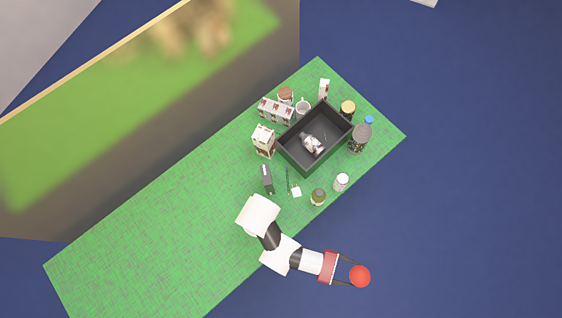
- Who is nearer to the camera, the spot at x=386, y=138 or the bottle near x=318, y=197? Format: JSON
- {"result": "bottle near x=318, y=197"}
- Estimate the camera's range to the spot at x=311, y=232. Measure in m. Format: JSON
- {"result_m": 2.02}
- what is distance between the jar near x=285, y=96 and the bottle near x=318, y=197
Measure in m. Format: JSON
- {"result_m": 0.49}
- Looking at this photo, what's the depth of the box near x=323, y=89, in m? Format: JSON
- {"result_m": 1.33}
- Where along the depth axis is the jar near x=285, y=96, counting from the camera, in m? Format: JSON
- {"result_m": 1.39}
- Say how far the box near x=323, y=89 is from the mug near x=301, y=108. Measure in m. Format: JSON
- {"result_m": 0.18}
